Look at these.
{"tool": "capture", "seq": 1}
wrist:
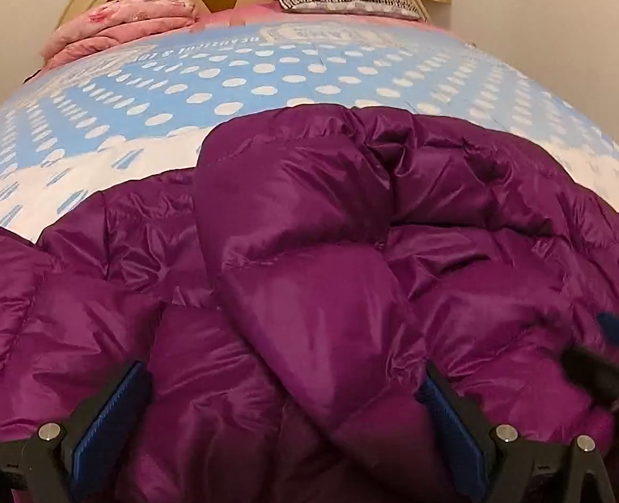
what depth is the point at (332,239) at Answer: 10.9 cm
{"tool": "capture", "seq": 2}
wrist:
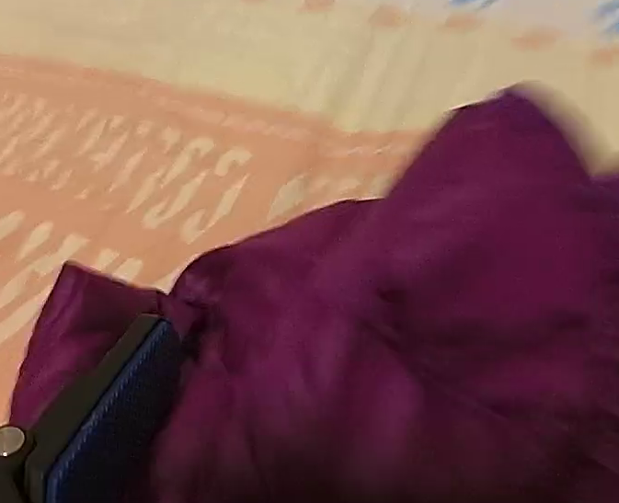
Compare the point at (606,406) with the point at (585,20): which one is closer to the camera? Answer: The point at (606,406)
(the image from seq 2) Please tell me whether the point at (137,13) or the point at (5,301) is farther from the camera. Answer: The point at (137,13)
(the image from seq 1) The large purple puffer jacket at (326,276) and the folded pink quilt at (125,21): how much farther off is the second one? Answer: 65.5 cm
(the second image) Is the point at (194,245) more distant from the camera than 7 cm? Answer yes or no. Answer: Yes
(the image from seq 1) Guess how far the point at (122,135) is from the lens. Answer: 26.6 cm
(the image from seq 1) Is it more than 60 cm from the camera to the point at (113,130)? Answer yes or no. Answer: No
